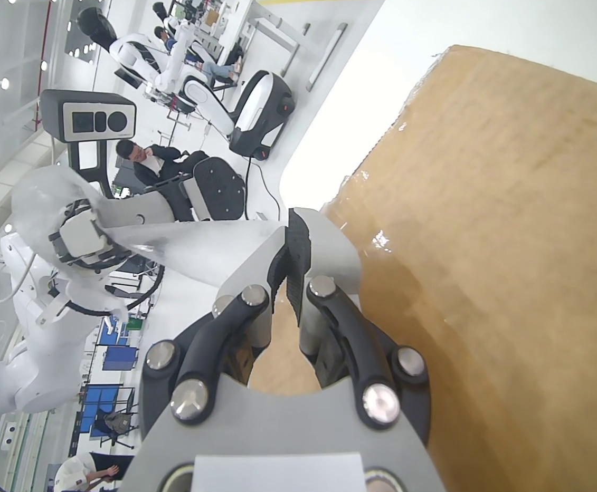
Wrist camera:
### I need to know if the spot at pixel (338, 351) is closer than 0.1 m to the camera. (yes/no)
yes

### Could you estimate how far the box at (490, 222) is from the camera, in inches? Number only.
3.1

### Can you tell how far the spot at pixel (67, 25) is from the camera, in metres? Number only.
4.418

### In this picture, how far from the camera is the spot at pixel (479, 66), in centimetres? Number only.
8.7

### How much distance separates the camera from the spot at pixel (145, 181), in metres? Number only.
2.209

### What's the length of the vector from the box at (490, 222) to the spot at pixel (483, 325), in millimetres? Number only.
32

